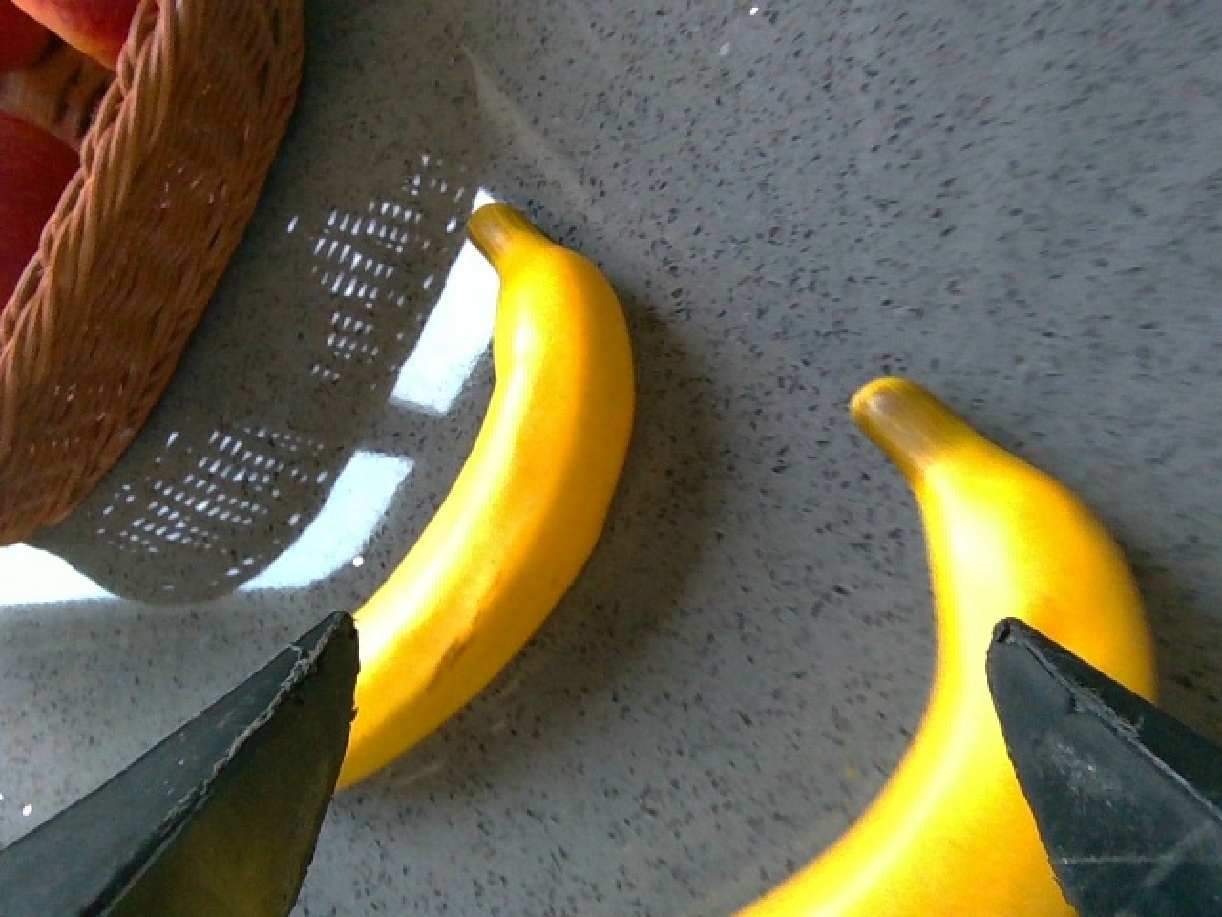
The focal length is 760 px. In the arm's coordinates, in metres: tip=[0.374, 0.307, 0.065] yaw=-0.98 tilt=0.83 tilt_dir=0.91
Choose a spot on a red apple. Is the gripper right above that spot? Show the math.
Red apple: pixel (41, 163)
Spot straight below the gripper: (768, 653)
Offset right in the image ≈ -0.209 m
Offset up in the image ≈ 0.143 m
Image right, in the arm's axes = (cos(yaw), sin(yaw)) = (cos(-0.98), sin(-0.98)) = (0.557, -0.830)
Image up, in the arm's axes = (-sin(yaw), cos(yaw)) = (0.830, 0.557)
Move = offset right × image right + offset up × image up = -0.209 × (0.557, -0.830) + 0.143 × (0.830, 0.557) = (0.002, 0.253) m
Target = tip + move = (0.374, 0.307) + (0.002, 0.253) = (0.376, 0.560) m
Distance to move = √(0.002² + 0.253²) = 0.253 m
Lined up (within 0.02 m)? 0.253 ≥ 0.02, so no
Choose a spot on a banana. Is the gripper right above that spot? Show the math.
Banana: pixel (506, 543)
Spot straight below the gripper: (768, 653)
Offset right in the image ≈ -0.058 m
Offset up in the image ≈ 0.025 m
Image right, in the arm's axes = (cos(yaw), sin(yaw)) = (cos(-0.98), sin(-0.98)) = (0.557, -0.830)
Image up, in the arm's axes = (-sin(yaw), cos(yaw)) = (0.830, 0.557)
Move = offset right × image right + offset up × image up = -0.058 × (0.557, -0.830) + 0.025 × (0.830, 0.557) = (-0.012, 0.062) m
Target = tip + move = (0.374, 0.307) + (-0.012, 0.062) = (0.362, 0.369) m
Distance to move = √((-0.012)² + 0.062²) = 0.063 m
Lined up (within 0.02 m)? 0.063 ≥ 0.02, so no
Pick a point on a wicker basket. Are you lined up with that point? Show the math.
Wicker basket: pixel (111, 295)
Spot straight below the gripper: (768, 653)
Offset right in the image ≈ -0.188 m
Offset up in the image ≈ 0.102 m
Image right, in the arm's axes = (cos(yaw), sin(yaw)) = (cos(-0.98), sin(-0.98)) = (0.557, -0.830)
Image up, in the arm's axes = (-sin(yaw), cos(yaw)) = (0.830, 0.557)
Move = offset right × image right + offset up × image up = -0.188 × (0.557, -0.830) + 0.102 × (0.830, 0.557) = (-0.020, 0.213) m
Target = tip + move = (0.374, 0.307) + (-0.020, 0.213) = (0.354, 0.520) m
Distance to move = √((-0.020)² + 0.213²) = 0.214 m
Lined up (within 0.02 m)? 0.214 ≥ 0.02, so no
